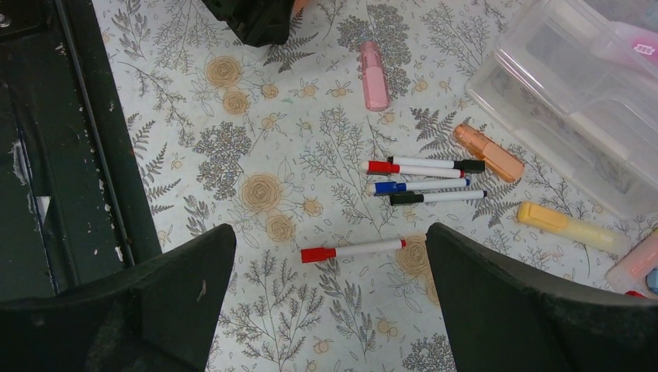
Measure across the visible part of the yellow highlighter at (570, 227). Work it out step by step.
True size ≈ 12.3 cm
Edge pixels: (518, 209), (627, 247)
Size in pixels = sqrt((627 - 518)^2 + (247 - 209)^2) = 115 px
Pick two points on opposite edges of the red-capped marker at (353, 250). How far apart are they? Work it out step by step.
True size ≈ 10.4 cm
Edge pixels: (301, 256), (405, 245)
Size in pixels = sqrt((405 - 301)^2 + (256 - 245)^2) = 105 px
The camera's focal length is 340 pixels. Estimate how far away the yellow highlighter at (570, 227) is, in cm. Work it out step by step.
Distance = focal length * true size / size in pixels = 340 * 12.3 / 115 = 36.4 cm
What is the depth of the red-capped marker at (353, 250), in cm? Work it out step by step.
Distance = focal length * true size / size in pixels = 340 * 10.4 / 105 = 33.7 cm
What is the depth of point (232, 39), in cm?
38.5
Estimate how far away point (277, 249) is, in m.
0.333
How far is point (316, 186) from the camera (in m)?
0.351
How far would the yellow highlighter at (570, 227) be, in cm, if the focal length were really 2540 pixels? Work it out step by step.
Distance = focal length * true size / size in pixels = 2540 * 12.3 / 115 = 271.7 cm
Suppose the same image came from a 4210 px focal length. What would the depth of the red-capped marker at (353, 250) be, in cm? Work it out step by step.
Distance = focal length * true size / size in pixels = 4210 * 10.4 / 105 = 417.0 cm
